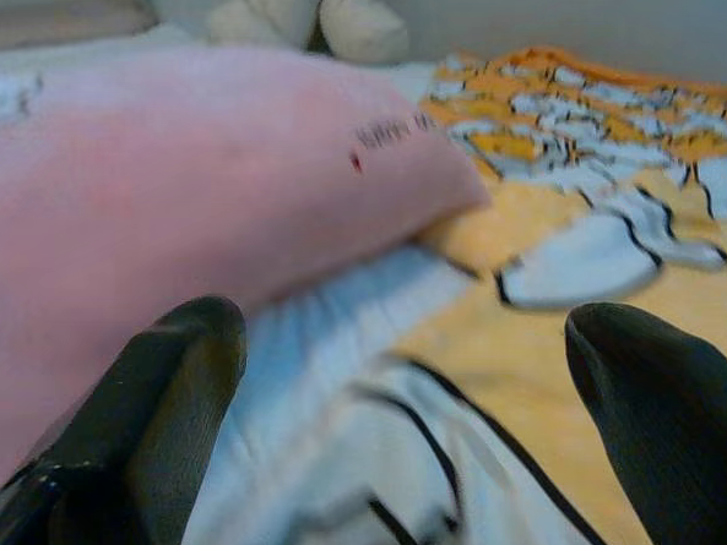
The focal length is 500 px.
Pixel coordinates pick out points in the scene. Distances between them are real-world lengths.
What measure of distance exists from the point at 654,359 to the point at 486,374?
16.4 centimetres

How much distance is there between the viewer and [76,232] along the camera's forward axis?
19.2 cm

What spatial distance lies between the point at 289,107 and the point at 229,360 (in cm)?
20.8

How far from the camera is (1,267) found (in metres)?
0.179

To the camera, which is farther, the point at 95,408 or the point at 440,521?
the point at 440,521

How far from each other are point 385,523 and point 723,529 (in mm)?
147

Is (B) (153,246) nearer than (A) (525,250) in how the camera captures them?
Yes

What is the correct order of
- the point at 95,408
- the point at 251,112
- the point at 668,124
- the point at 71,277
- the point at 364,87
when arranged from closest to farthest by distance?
the point at 95,408, the point at 71,277, the point at 251,112, the point at 364,87, the point at 668,124

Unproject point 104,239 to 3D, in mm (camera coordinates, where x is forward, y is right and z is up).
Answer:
(195, -102, 13)

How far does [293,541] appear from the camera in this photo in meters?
0.190

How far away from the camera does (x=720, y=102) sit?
1.008 m

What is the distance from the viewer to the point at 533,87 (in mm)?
950

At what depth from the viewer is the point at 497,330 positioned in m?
0.257

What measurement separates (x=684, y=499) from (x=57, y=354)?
0.621ft

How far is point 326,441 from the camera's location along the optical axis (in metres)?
0.213

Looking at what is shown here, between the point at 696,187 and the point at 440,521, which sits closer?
the point at 440,521

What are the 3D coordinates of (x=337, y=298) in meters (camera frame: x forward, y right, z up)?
(0.298, -0.015, -0.016)

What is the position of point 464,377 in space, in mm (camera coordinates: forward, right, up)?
(234, 48, -50)

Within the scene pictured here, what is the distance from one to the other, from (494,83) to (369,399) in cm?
87.9

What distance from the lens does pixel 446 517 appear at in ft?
0.622

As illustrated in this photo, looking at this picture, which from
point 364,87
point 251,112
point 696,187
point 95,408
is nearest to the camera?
point 95,408

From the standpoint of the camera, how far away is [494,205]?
1.262ft

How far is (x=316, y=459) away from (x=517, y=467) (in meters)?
0.083
